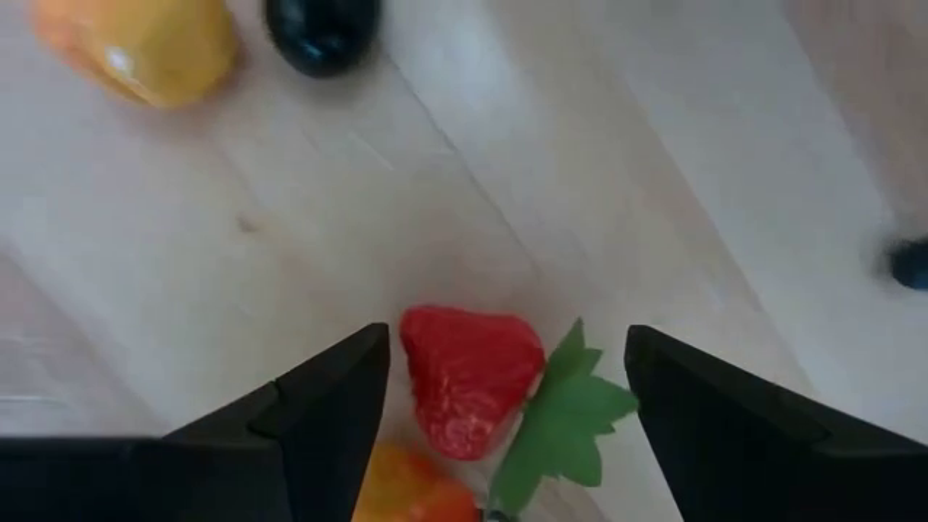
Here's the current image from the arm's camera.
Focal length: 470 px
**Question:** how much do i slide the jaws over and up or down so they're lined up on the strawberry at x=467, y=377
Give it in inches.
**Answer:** 0.4 to the left, then 0.1 down

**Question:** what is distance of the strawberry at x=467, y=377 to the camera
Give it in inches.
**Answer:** 3.9

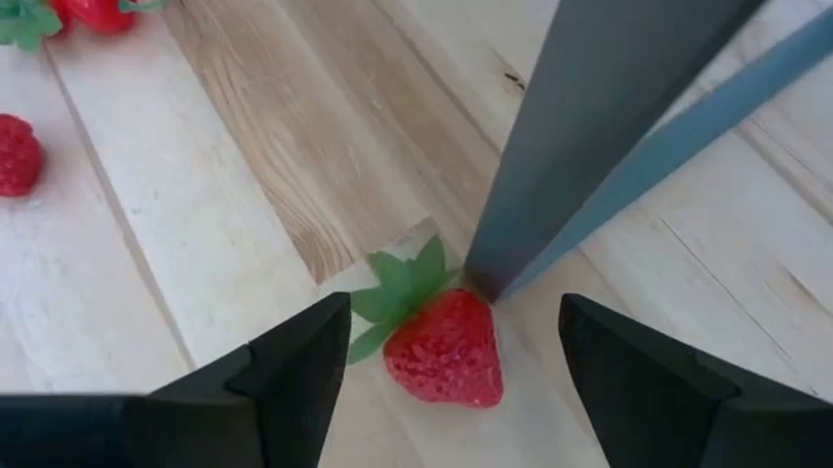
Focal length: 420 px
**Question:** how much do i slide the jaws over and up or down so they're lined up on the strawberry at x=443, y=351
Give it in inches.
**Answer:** 0.1 to the left, then 0.4 down

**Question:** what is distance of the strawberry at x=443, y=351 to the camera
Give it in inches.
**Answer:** 4.3

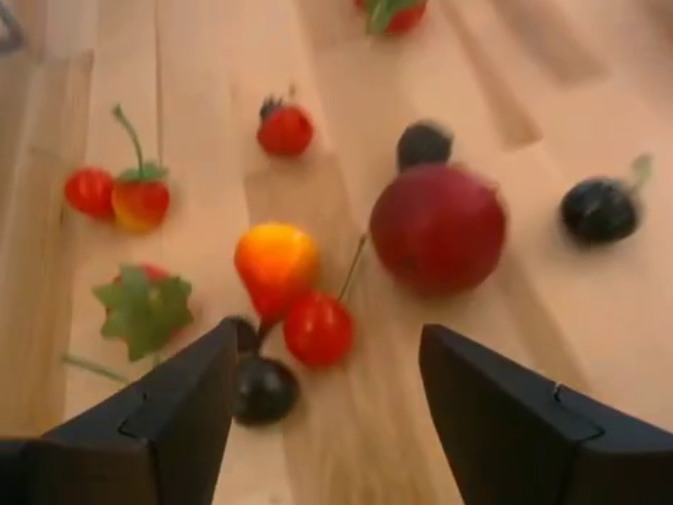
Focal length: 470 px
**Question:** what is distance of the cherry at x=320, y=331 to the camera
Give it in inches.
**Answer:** 6.4

